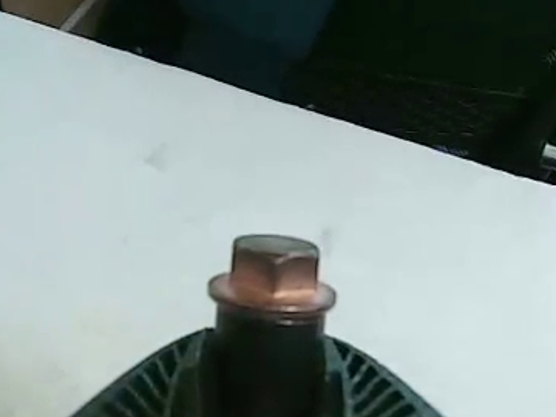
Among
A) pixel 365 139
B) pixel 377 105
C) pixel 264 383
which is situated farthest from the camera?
pixel 377 105

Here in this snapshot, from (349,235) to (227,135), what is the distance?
0.11m

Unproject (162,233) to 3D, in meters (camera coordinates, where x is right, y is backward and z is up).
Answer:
(-0.061, -0.371, -0.014)

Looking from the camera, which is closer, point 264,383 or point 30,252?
point 264,383

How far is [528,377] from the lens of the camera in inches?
13.64

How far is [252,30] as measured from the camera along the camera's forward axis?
2.199ft

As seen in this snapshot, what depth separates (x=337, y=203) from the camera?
41.9 cm

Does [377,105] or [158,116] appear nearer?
[158,116]

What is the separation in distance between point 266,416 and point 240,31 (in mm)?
590

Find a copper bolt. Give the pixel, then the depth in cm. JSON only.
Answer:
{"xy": [275, 278], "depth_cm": 12.2}

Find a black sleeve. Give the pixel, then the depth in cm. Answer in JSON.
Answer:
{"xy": [261, 411], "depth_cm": 12.4}

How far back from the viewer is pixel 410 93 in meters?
0.81

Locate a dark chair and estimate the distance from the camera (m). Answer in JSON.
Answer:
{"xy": [450, 3], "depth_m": 0.704}

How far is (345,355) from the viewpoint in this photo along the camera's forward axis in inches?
5.12

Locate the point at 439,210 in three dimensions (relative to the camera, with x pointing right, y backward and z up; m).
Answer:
(0.101, -0.433, -0.001)

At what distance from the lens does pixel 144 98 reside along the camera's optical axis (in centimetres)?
46.7

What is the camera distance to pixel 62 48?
49.6cm

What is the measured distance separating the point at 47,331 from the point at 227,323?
0.702ft

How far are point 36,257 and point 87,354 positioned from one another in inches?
2.53

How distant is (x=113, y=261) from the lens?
0.35 m
